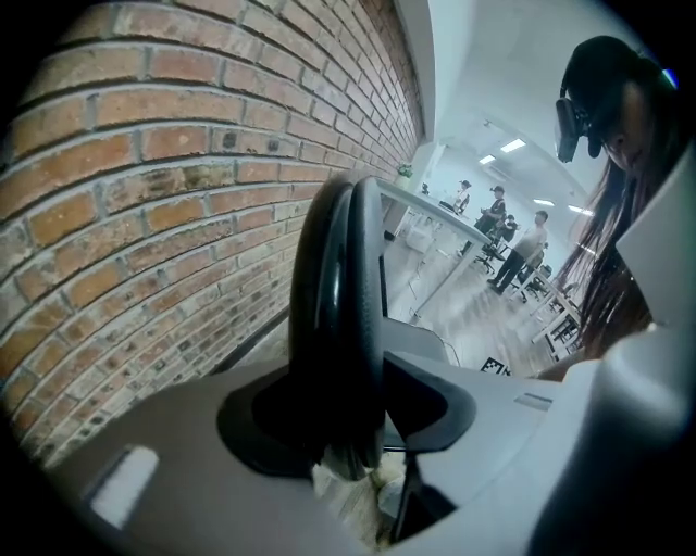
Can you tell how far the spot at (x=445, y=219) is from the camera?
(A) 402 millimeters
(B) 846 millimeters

B

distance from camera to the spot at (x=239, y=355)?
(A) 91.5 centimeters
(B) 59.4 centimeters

B

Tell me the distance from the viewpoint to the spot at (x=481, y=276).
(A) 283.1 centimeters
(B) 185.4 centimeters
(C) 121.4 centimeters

A

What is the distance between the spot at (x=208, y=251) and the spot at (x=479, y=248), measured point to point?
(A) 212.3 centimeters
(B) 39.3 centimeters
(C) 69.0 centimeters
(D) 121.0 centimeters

D

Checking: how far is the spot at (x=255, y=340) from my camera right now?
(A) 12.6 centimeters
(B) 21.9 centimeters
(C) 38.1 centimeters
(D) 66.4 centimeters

D

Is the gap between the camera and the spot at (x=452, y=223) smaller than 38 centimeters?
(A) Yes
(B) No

B

